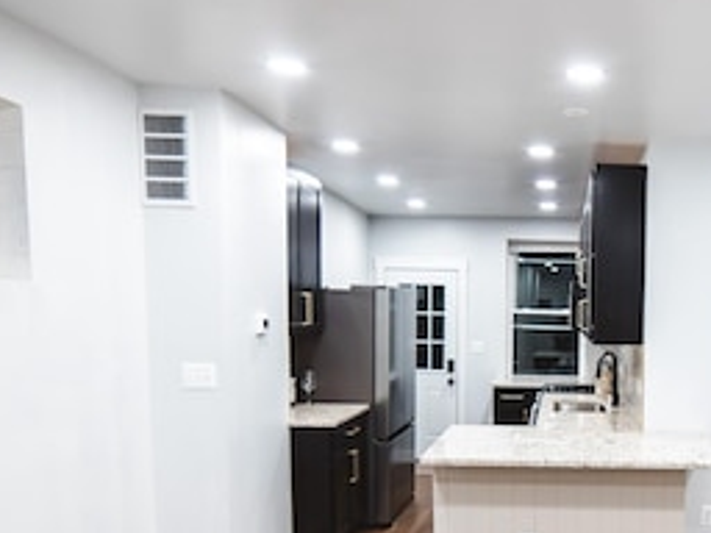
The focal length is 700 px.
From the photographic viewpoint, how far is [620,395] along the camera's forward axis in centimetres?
490

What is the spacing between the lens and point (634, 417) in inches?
158

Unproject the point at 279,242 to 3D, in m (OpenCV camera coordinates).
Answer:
(-0.37, -0.10, 4.27)

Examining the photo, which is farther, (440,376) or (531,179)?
(440,376)

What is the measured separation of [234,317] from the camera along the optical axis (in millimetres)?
3735

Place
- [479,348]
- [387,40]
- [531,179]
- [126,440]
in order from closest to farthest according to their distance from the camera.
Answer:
[387,40] < [126,440] < [531,179] < [479,348]

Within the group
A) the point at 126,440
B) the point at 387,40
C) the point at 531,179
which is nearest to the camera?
the point at 387,40

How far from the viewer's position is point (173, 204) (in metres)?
3.72

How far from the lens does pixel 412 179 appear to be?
5.42 meters

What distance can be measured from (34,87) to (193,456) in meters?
1.63

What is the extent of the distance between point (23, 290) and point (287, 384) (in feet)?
5.38

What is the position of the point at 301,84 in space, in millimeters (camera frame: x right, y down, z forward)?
(-178, -765, 3476)

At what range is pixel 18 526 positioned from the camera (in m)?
2.87

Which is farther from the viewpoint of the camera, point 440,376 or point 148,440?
point 440,376

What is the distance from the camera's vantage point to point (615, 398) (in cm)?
504

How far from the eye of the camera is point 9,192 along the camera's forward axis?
10.2 ft

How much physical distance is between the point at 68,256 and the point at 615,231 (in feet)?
8.32

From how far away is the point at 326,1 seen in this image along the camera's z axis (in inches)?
101

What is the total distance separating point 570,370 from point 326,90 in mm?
4590

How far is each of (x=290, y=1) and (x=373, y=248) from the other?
4960 millimetres

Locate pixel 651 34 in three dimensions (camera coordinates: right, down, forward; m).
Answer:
(1.04, -0.82, 2.46)

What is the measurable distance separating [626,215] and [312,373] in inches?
96.1
